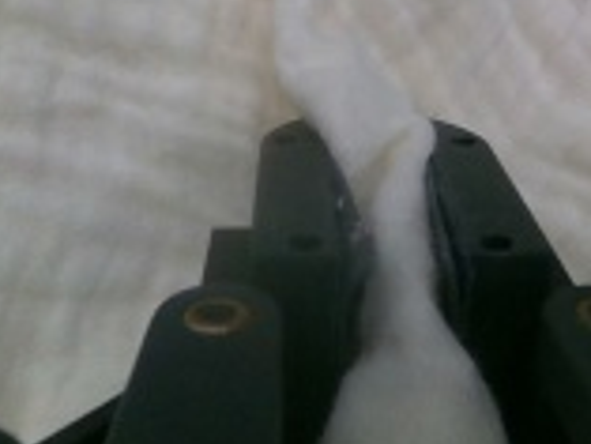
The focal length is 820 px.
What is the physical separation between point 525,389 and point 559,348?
0.011 meters

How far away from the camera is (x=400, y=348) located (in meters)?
0.081

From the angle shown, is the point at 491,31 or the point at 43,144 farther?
the point at 491,31

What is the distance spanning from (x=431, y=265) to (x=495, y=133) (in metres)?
0.060

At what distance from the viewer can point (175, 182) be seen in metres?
0.123

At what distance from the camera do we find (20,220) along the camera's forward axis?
118 millimetres

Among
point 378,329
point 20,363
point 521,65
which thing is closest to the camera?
point 378,329

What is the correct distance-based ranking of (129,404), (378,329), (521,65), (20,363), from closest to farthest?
(129,404)
(378,329)
(20,363)
(521,65)

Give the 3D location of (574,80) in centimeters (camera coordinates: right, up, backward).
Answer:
(5.0, 2.6, -14.6)

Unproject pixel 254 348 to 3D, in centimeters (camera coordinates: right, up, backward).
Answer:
(-0.3, -1.0, -6.8)

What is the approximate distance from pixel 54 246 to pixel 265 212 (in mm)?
45

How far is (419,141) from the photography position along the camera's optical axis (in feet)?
0.323

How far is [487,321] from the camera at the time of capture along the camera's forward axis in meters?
0.079

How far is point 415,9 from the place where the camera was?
5.57 inches

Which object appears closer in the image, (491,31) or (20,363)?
(20,363)

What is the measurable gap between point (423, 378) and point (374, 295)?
11 mm

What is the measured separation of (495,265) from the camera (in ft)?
0.253

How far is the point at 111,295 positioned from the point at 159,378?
5.5 cm

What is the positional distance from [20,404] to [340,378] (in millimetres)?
48

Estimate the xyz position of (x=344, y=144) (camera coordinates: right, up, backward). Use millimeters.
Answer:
(6, 10, -102)

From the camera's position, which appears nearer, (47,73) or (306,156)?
(306,156)

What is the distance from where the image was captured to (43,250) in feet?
0.385

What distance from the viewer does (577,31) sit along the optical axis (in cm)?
15.1
